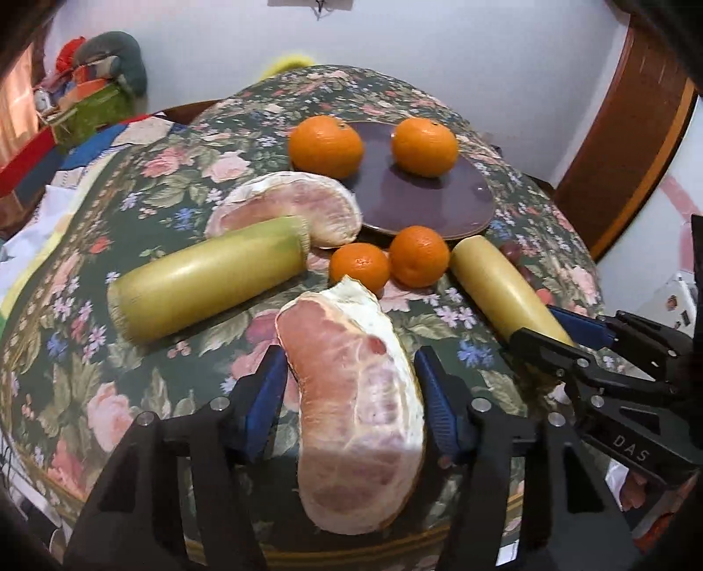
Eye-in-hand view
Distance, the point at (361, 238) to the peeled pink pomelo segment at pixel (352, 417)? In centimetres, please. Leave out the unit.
12.4
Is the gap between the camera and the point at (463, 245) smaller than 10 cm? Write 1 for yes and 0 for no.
0
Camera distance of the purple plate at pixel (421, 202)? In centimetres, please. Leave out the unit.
22.3
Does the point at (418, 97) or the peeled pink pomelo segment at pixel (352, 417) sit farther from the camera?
point at (418, 97)
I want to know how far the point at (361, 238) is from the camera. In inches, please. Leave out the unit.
7.2
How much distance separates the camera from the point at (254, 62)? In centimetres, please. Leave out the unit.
96.3
